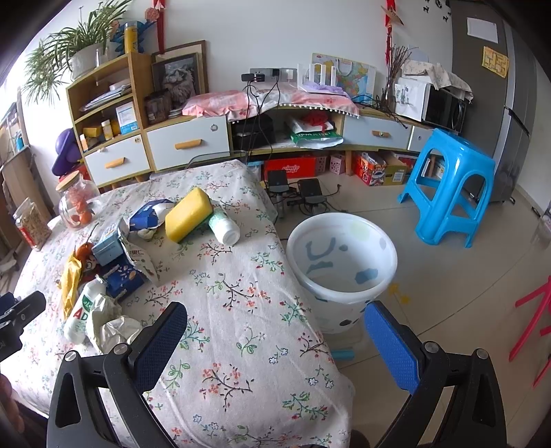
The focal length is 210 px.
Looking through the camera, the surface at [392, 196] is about 101.8 cm away.
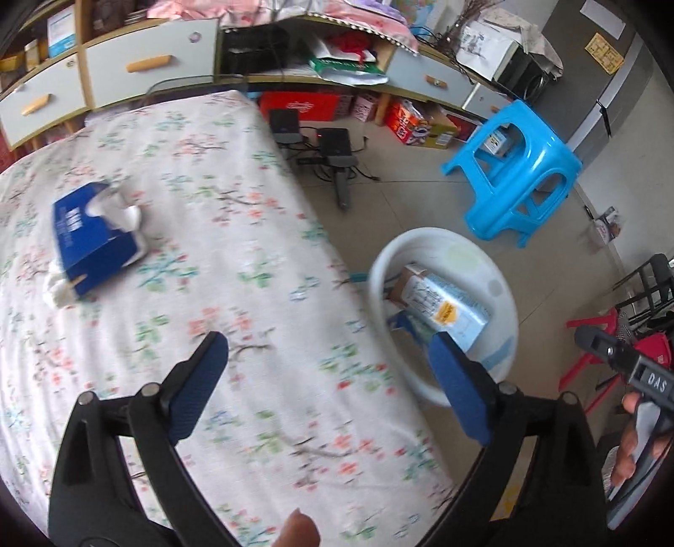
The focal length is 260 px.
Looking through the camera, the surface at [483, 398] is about 6.2 cm away.
